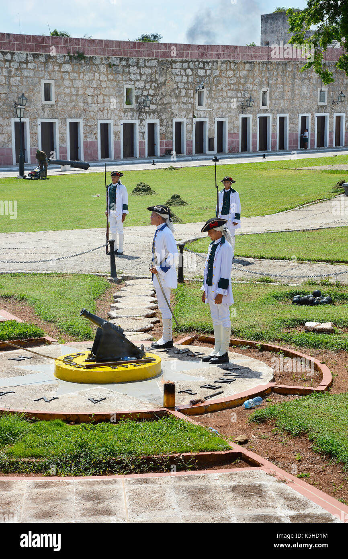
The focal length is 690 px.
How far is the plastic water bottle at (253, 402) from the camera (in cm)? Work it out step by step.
Opposite edges: (242, 406), (262, 399)
Real size ≈ 20.4 cm
Size in the image = sqrt((262 - 242)^2 + (406 - 399)^2) = 21 px
Distance from the camera = focal length * real size / size in the image = 690 * 20.4 / 21 = 670.3 cm
